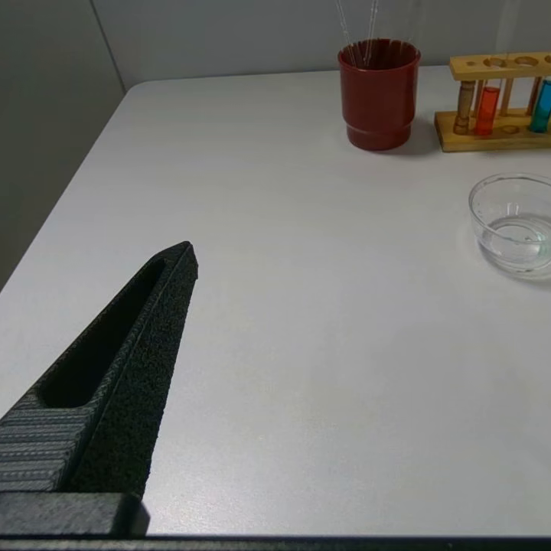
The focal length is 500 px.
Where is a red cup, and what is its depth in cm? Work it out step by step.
Position in the image: (384, 117)
Edge pixels: (379, 39), (379, 150)
Span in the image = 150 − 39 = 111 px
True span ≈ 11.3 cm
Distance = focal length × true span ÷ span in the image = 500 × 11.3 ÷ 111 = 50.9 cm
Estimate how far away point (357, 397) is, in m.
0.32
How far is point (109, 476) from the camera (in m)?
0.08
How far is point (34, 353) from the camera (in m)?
0.36
